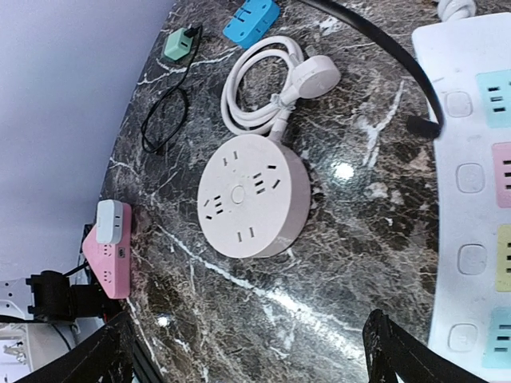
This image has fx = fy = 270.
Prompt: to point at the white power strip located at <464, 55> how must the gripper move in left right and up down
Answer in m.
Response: Right: 0.126 m, then up: 0.112 m

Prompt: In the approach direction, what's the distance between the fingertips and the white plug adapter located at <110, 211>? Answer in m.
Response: 0.250 m

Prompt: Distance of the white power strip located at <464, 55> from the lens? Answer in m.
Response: 0.111 m

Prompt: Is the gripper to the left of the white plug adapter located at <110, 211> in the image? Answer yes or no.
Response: No

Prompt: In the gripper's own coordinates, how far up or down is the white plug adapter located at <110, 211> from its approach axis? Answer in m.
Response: Down: 0.092 m

